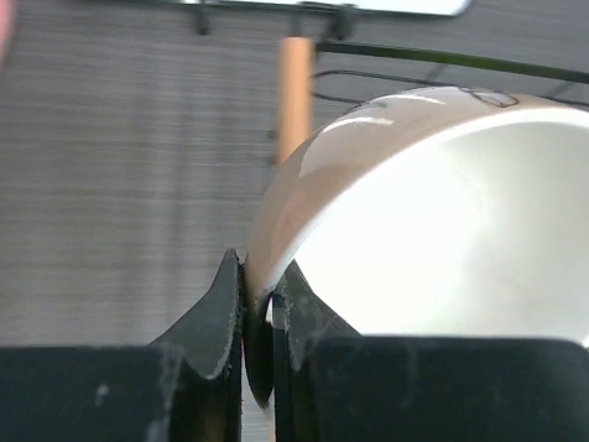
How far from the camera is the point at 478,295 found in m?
0.17

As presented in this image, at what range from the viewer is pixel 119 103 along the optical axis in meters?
0.45

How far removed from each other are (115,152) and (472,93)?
1.282 ft

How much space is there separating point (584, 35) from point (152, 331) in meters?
0.60

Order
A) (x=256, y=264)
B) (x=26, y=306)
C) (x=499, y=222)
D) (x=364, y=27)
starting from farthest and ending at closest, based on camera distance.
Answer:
(x=364, y=27) > (x=26, y=306) > (x=499, y=222) > (x=256, y=264)

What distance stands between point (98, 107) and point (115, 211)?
10.1cm

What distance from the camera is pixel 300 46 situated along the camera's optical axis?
29.1 centimetres

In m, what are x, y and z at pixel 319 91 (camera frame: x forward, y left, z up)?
(0.502, -0.026, 0.135)

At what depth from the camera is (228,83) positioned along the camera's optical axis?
480 mm

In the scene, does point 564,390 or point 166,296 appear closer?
point 564,390

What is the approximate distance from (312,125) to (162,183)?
0.529 ft

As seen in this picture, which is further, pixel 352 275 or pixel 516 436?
pixel 352 275

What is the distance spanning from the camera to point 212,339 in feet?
0.27

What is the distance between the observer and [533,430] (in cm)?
3.2

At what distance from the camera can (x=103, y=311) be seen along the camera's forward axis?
0.43m

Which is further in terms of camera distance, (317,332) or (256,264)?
(256,264)

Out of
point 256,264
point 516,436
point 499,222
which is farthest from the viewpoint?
point 499,222

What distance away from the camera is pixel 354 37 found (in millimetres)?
518

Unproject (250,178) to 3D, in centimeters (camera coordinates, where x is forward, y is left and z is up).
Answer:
(47.5, 4.3, 4.1)

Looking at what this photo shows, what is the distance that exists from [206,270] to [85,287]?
108mm

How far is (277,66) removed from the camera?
49.4 cm

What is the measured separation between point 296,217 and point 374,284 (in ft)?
0.25

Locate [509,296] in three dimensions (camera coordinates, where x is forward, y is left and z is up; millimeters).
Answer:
(171, -74, -26)
